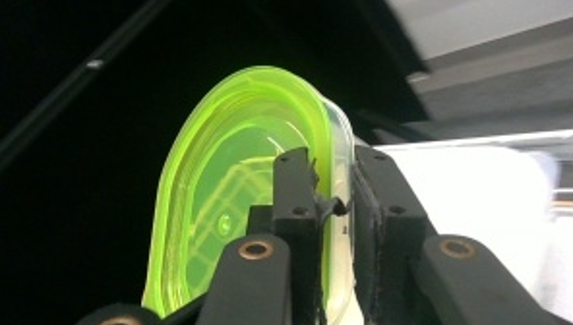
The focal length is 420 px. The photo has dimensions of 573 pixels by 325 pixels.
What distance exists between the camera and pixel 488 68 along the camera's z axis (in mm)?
1656

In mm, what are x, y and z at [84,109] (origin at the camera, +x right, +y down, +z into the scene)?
(-493, -130, 1032)

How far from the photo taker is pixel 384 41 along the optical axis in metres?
1.324

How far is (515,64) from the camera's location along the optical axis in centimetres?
157.3

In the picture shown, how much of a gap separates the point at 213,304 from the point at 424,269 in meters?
0.035

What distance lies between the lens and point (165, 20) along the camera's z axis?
1142 millimetres

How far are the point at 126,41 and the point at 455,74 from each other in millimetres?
1318

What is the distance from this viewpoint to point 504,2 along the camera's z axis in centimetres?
152.7

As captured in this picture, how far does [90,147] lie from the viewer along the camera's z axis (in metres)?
1.049

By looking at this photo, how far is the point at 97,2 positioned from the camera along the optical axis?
1.058 metres

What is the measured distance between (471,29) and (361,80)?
1.876 ft

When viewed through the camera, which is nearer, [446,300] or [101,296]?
[446,300]

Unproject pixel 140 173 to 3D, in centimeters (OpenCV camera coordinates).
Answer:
(-38.9, 2.8, 113.1)

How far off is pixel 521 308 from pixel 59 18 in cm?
116.8

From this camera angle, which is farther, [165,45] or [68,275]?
[165,45]

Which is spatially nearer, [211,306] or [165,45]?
[211,306]

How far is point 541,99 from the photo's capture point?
4.563ft
